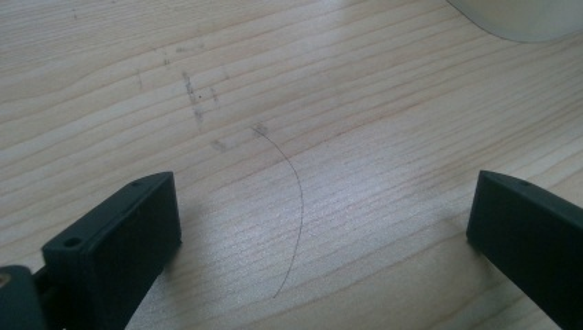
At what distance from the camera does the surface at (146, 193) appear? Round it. around 3 inches
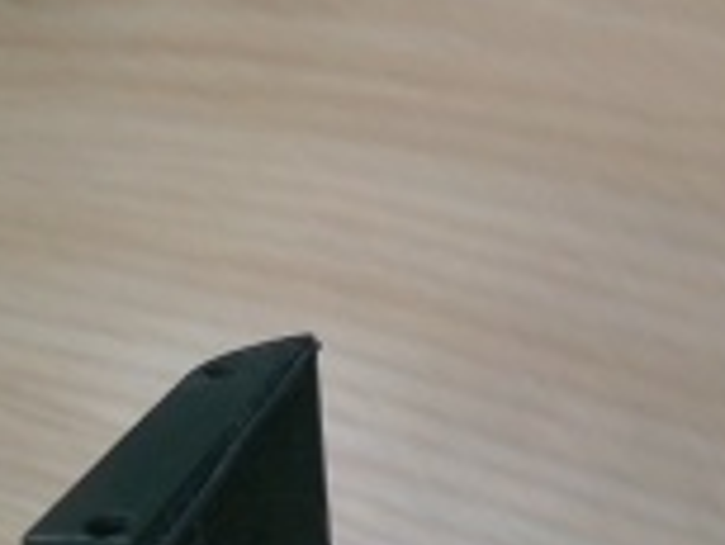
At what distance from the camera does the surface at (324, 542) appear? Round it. around 4 inches
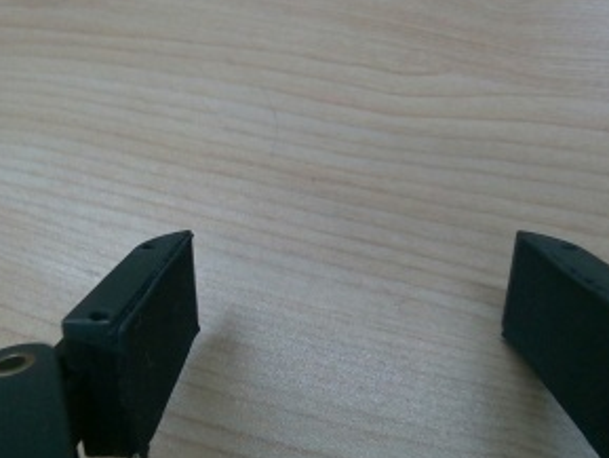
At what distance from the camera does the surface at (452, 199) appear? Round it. around 5 inches
